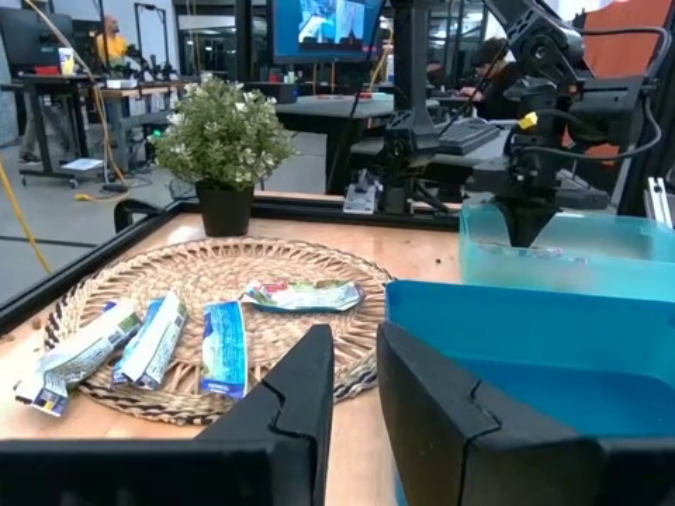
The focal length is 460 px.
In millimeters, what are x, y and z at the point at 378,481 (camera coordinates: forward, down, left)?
(288, 145, -26)

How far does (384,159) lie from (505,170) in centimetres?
21.7

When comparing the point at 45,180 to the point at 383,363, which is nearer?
the point at 383,363

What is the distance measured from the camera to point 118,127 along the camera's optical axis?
4155mm

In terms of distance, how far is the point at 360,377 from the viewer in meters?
0.375

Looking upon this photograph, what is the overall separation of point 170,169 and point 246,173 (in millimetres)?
106

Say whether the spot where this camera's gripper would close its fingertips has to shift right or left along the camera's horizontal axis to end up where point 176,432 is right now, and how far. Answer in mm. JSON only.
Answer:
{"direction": "left", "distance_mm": 116}

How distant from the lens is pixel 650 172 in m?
0.695

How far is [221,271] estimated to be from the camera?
1.802 ft

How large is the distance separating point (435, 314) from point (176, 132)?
0.405 m

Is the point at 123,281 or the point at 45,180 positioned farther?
the point at 45,180

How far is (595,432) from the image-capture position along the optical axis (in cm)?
33.6

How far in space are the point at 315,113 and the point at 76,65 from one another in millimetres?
3301

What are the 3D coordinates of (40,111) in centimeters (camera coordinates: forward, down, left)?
(352.3, -114.5, 240.9)

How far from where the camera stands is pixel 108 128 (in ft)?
13.722

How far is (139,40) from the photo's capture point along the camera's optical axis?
4.021 meters

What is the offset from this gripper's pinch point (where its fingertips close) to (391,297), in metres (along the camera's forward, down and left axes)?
(0.277, 0.017, -0.042)

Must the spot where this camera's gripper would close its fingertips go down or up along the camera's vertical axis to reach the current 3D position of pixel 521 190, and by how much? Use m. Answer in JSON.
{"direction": "up", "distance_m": 0.097}

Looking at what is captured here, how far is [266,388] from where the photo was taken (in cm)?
7.2

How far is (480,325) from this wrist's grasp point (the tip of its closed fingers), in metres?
0.312

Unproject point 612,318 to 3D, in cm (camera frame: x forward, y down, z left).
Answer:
(39.0, 5.5, -22.8)

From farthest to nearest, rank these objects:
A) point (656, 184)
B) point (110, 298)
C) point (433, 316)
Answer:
point (656, 184)
point (110, 298)
point (433, 316)

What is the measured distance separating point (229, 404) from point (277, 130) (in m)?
0.404

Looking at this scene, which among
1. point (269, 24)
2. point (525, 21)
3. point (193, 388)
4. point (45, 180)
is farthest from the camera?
point (45, 180)

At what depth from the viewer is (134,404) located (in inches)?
12.87

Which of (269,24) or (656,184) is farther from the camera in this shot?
(269,24)

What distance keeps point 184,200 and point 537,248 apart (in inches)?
22.52
